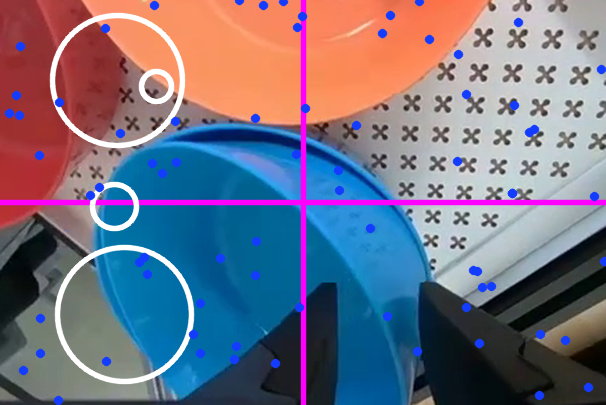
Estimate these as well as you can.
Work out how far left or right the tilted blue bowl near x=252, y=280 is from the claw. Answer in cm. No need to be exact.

Left 5 cm

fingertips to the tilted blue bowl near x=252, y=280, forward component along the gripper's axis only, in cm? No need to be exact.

7 cm

